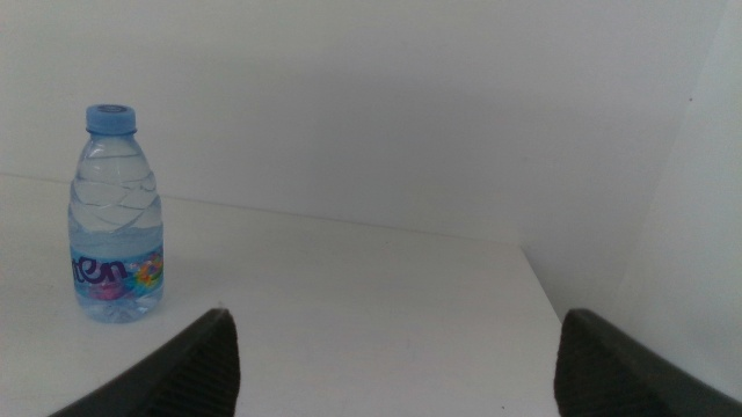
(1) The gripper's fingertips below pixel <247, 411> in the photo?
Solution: No.
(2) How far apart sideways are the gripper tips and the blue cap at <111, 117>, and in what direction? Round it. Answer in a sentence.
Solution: Measured sideways from the fingers, the position of the blue cap at <111, 117> is 19 cm to the left.
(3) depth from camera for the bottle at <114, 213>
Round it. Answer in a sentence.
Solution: The z-distance from the camera to the bottle at <114, 213> is 38 cm.
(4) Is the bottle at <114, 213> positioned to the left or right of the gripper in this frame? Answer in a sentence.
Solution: To bring the tool in line with the bottle at <114, 213>, nudge it left.
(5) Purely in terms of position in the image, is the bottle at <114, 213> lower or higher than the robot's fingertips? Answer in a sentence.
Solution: In the image, the bottle at <114, 213> appears higher than the robot's fingertips.
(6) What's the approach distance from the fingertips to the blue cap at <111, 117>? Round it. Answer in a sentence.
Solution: In the gripper's forward direction, the gap from the tips to the blue cap at <111, 117> measures 26 cm.
